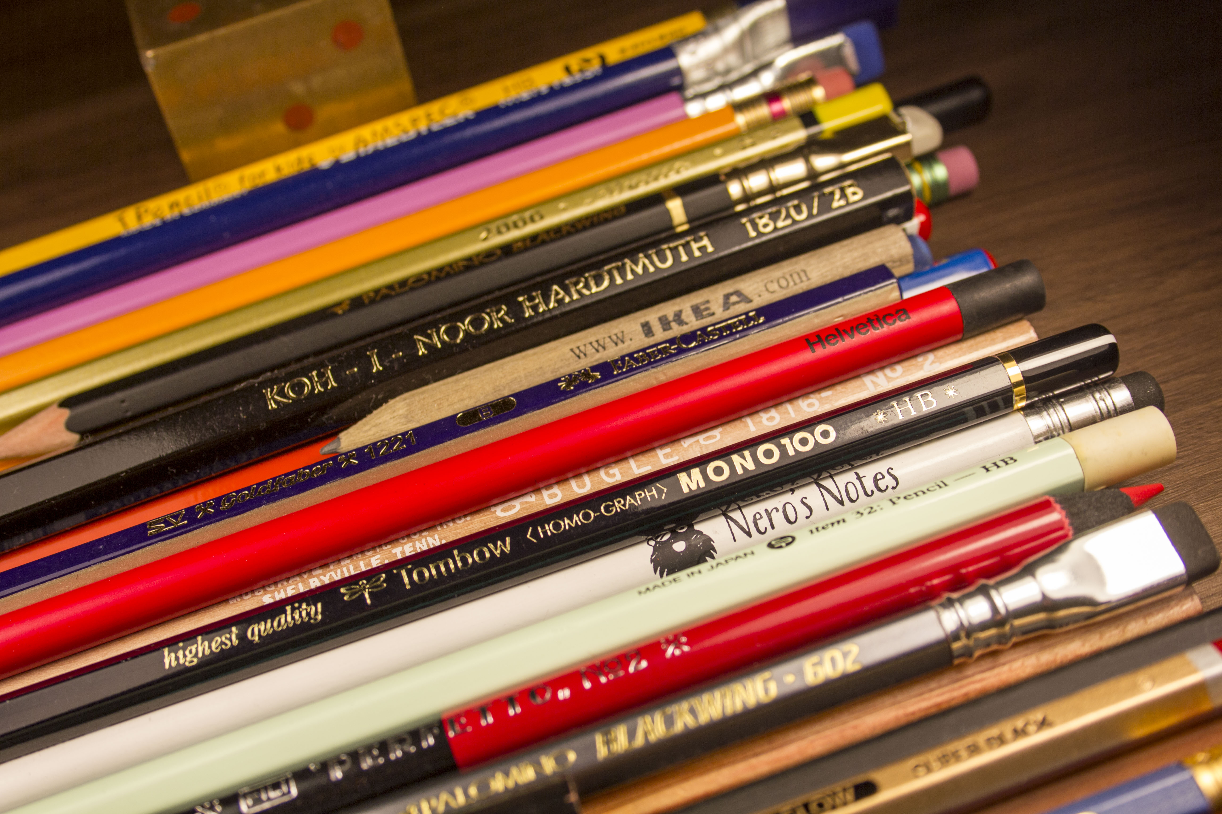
Along its longest axis, the silver ferrule @ <1064, 587> measures 1.0 inches.
The longest measurement of the gold ferrule @ <786, 99> is around 0.5 inches.
Between the blue pencil cap @ <945, 271> and the silver ferrule @ <1064, 587>, the lens is nearest to the silver ferrule.
